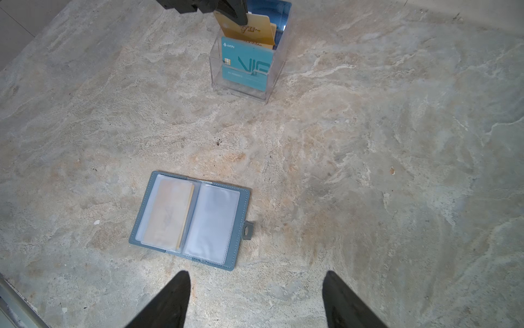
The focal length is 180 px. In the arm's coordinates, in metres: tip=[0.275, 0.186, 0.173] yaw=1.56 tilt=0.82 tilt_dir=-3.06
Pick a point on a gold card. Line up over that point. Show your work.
Gold card: pixel (255, 24)
Where the gripper would land: (262, 261)
Error right in the picture ~ 0.001 m
Error up in the picture ~ 0.307 m
Picture right, in the arm's axes = (cos(yaw), sin(yaw)) = (cos(1.56), sin(1.56)) = (0.011, 1.000)
Picture up, in the arm's axes = (-sin(yaw), cos(yaw)) = (-1.000, 0.011)
Move = error right * picture right + error up * picture up = 0.001 * (0.011, 1.000) + 0.307 * (-1.000, 0.011) = (-0.307, 0.004) m
Goal = tip + move = (0.275, 0.186) + (-0.307, 0.004) = (-0.032, 0.190) m
Length of the move = sqrt((-0.307)**2 + 0.004**2) = 0.307 m
Already lined up (within 0.02 m)? 0.307 >= 0.02, so no
